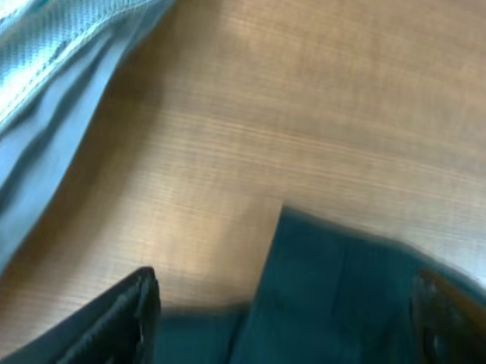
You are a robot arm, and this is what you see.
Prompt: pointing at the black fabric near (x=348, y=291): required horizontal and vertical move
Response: 3.3 cm to the right / 8.8 cm down

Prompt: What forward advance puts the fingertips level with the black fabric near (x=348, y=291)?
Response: 8.3 cm

